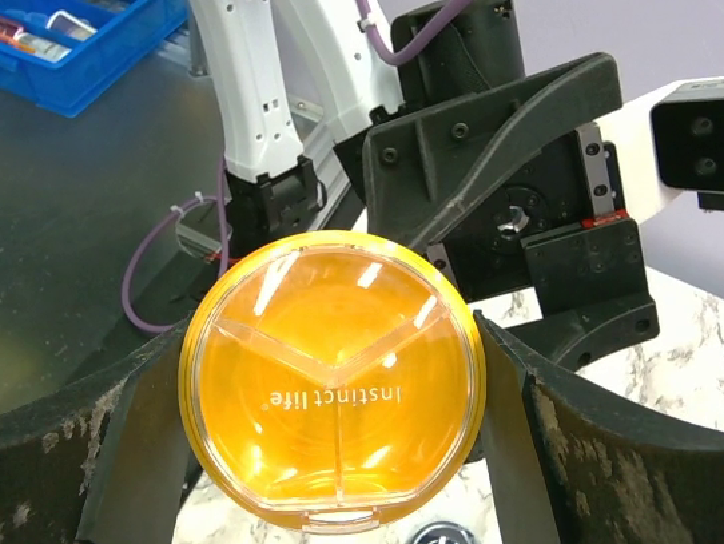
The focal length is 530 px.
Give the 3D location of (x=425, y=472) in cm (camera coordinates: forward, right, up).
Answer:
(12.8, 1.5, -4.9)

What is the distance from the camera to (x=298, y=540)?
1.509ft

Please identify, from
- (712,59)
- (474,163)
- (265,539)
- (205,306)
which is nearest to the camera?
(205,306)

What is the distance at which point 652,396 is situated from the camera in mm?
611

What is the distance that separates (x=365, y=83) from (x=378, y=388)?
0.840 ft

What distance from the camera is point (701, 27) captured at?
0.540 m

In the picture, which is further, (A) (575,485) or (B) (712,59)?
(B) (712,59)

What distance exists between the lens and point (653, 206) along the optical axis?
0.243m

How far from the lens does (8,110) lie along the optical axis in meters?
0.691

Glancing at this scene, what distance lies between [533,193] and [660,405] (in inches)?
19.36

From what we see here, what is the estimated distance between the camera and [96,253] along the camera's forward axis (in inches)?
23.17

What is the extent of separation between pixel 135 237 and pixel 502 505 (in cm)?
58.3

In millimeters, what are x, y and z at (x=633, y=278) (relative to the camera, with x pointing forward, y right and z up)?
(243, 126, -3)

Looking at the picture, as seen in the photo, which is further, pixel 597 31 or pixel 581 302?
pixel 597 31

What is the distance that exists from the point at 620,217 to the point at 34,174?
66.6 centimetres

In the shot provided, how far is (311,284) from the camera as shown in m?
0.128

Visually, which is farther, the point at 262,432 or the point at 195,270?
the point at 195,270

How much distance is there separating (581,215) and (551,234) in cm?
1.7

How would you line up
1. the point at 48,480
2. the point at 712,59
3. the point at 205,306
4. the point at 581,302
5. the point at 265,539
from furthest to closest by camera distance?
the point at 712,59, the point at 265,539, the point at 581,302, the point at 205,306, the point at 48,480

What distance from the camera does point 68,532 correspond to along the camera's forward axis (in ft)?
0.254

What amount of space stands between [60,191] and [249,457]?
62.4cm

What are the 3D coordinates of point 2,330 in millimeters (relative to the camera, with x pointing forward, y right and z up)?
(518, -361, -59)

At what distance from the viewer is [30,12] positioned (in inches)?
29.08
